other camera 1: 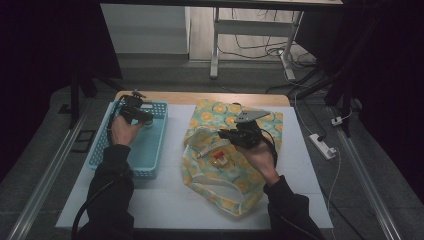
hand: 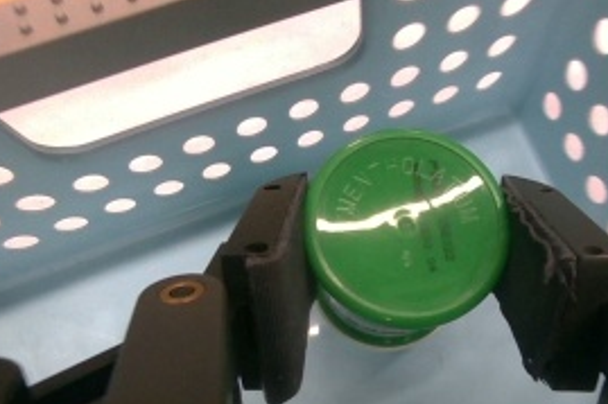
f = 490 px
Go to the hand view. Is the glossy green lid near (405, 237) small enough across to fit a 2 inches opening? Yes.
